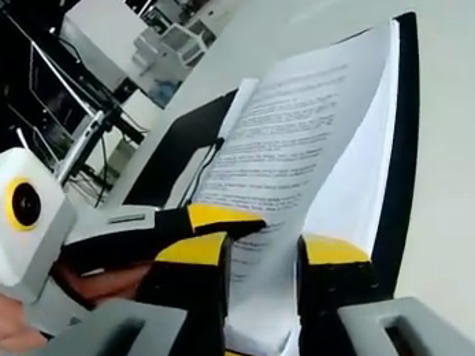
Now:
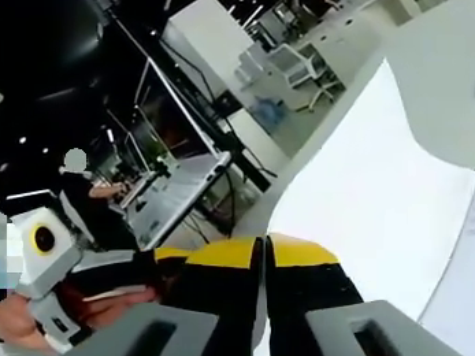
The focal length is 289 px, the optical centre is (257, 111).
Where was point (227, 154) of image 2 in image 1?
[101, 112]
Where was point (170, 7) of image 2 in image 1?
[65, 2]
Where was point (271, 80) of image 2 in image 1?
[166, 60]
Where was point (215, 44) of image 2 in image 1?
[112, 33]
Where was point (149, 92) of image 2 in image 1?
[38, 74]
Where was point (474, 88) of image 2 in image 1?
[287, 22]
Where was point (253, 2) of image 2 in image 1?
out of view
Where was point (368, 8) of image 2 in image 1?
out of view
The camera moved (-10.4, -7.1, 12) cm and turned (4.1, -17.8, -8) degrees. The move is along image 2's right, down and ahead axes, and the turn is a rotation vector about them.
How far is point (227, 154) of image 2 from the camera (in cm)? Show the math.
Same point in image 1: (101, 112)
Lens distortion: too large to triangulate
Depth ≈ 56.6 cm
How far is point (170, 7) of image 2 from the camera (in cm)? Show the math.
Same point in image 1: (65, 2)
Lens distortion: too large to triangulate
Depth ≈ 451.6 cm
